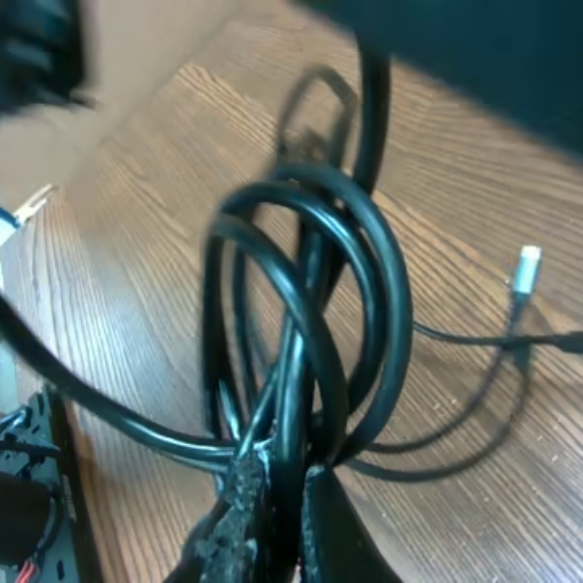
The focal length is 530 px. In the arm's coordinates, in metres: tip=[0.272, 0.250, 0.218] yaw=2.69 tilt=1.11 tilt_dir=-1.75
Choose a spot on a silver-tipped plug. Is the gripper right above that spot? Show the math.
Silver-tipped plug: at (525, 269)
Spot straight below the gripper: below the image
Gap right in the image ≈ 0.046 m
Gap up in the image ≈ 0.182 m
Image right, in the arm's axes = (cos(yaw), sin(yaw)) = (cos(2.69), sin(2.69)) = (-0.900, 0.436)
Image up, in the arm's axes = (-sin(yaw), cos(yaw)) = (-0.436, -0.900)
Move = gap right × image right + gap up × image up = 0.046 × (-0.900, 0.436) + 0.182 × (-0.436, -0.900) = (-0.121, -0.144) m
Target = tip + move = (0.272, 0.250) + (-0.121, -0.144) = (0.151, 0.106) m
Distance to move = √((-0.121)² + (-0.144)²) = 0.188 m
Lined up (within 0.02 m)? 0.188 ≥ 0.02, so no
